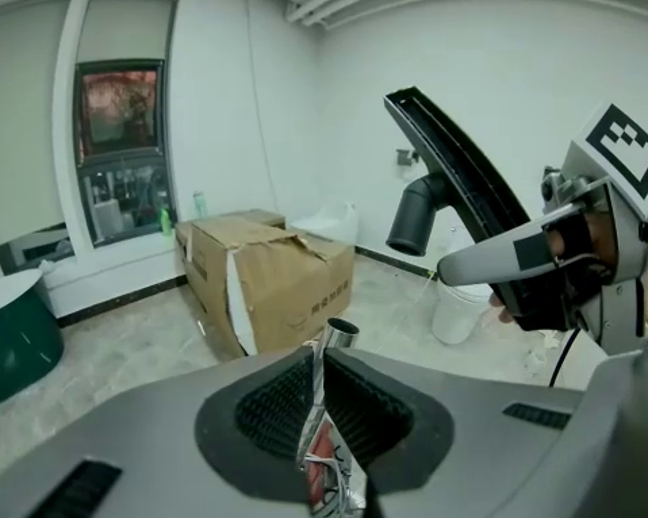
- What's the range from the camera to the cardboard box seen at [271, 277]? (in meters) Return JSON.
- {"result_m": 0.779}
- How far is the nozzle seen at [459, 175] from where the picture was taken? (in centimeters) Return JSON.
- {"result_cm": 15.6}
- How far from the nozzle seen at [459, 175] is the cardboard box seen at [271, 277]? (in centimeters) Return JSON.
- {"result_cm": 71.9}
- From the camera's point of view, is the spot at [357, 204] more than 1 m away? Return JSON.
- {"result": true}
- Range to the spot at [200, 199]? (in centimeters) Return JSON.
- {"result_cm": 122.9}
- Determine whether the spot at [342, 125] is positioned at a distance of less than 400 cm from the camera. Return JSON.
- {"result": true}
